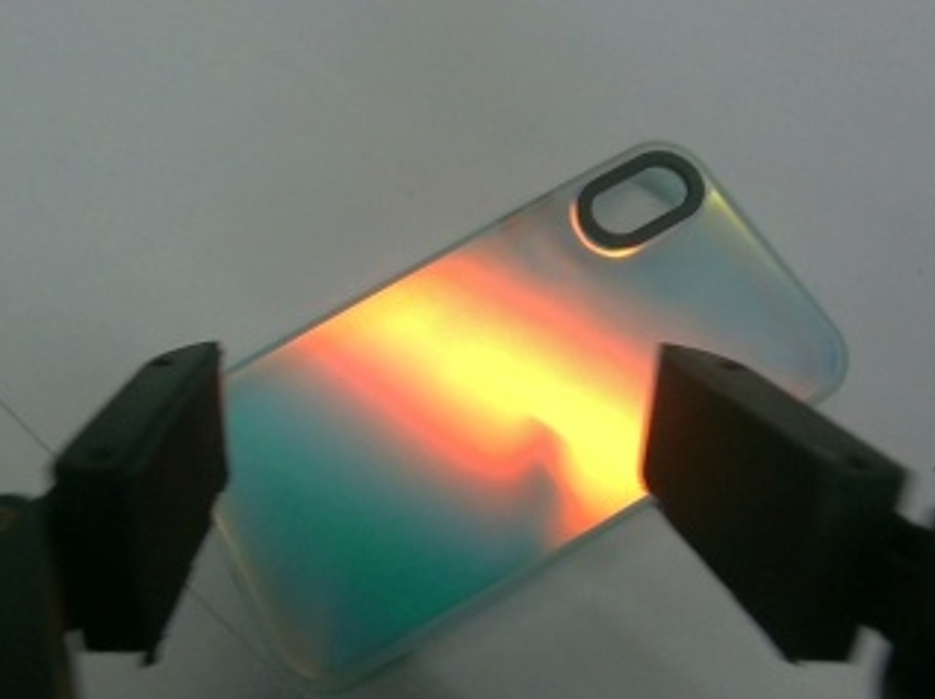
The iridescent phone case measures 76 mm across.
